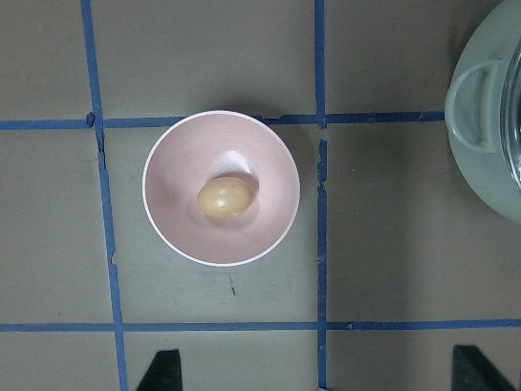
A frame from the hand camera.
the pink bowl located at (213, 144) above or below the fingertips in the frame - above
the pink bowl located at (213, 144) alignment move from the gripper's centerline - left: 8.1 cm / up: 8.4 cm
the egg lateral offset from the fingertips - left: 6.6 cm
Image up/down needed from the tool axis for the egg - up
